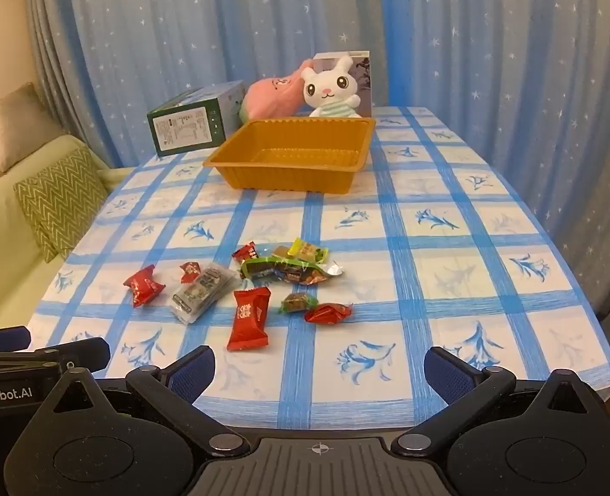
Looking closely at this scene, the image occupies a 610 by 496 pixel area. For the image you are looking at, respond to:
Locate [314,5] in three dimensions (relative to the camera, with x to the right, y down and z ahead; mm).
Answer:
(18, -743, 780)

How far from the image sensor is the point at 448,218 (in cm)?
43.9

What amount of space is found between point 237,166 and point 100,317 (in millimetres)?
310

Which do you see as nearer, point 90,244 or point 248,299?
point 248,299

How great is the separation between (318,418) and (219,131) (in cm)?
68.8

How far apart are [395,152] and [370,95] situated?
20.1 centimetres

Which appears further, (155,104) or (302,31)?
(155,104)

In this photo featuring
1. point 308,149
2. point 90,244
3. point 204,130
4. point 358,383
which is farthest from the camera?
point 204,130

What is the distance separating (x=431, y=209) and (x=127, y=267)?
47.1 cm

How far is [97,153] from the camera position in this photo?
1368 millimetres

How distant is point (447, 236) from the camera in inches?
16.08

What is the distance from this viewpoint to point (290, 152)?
2.152ft

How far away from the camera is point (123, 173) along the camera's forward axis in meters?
1.277

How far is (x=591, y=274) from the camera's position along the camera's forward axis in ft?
3.194

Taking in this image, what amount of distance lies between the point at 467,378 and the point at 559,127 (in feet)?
3.581

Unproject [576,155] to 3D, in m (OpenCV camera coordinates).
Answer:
(0.901, -0.336, 0.764)

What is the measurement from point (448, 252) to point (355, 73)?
0.515 meters

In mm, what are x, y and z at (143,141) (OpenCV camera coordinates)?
(-754, -506, 1311)

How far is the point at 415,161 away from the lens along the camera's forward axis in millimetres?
581

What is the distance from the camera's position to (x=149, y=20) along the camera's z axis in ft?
2.954

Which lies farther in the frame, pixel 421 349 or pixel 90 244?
pixel 90 244

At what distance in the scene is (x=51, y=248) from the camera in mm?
1073

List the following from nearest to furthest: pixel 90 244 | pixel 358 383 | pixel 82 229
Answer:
1. pixel 358 383
2. pixel 90 244
3. pixel 82 229
